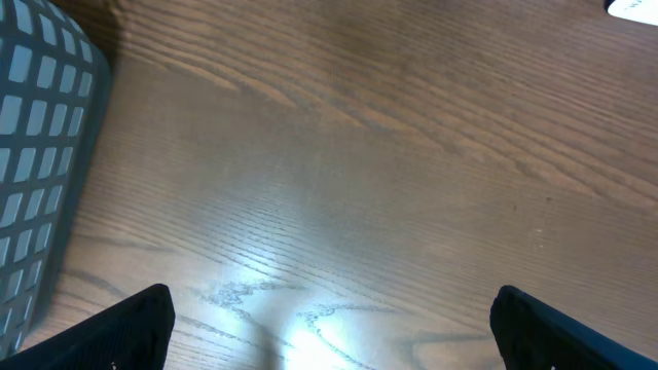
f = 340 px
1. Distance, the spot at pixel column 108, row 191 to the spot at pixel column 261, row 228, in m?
0.166
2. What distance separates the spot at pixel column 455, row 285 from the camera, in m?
0.368
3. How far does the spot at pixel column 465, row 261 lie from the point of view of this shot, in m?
0.366
